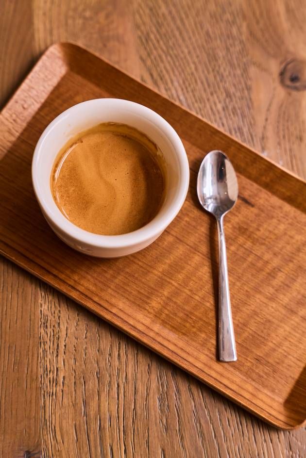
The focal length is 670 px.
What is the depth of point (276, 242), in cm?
35.2
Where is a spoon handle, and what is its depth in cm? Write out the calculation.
Pixel: (225, 302)
Edges: (219, 217), (228, 361)
Apparent size = √((228 − 219)² + (361 − 217)²) = 144 px
Physical size ≈ 7.2 cm
Distance = focal length × physical size / apparent size = 670 × 7.2 / 144 = 33.5 cm
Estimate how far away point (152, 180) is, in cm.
34.4
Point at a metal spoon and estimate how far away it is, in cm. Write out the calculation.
Pixel: (220, 204)
Edges: (215, 151), (229, 360)
Apparent size = √((229 − 215)² + (360 − 151)²) = 209 px
Physical size ≈ 11.1 cm
Distance = focal length × physical size / apparent size = 670 × 11.1 / 209 = 35.6 cm
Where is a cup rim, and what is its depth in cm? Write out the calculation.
Pixel: (145, 229)
Edges: (52, 221), (181, 143)
Apparent size = √((181 − 52)² + (221 − 143)²) = 151 px
Physical size ≈ 7.0 cm
Distance = focal length × physical size / apparent size = 670 × 7.0 / 151 = 31.1 cm
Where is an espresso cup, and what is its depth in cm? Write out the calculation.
Pixel: (86, 122)
Edges: (105, 98), (115, 257)
Apparent size = √((115 − 105)² + (257 − 98)²) = 159 px
Physical size ≈ 7.6 cm
Distance = focal length × physical size / apparent size = 670 × 7.6 / 159 = 32.0 cm
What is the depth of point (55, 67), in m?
0.365
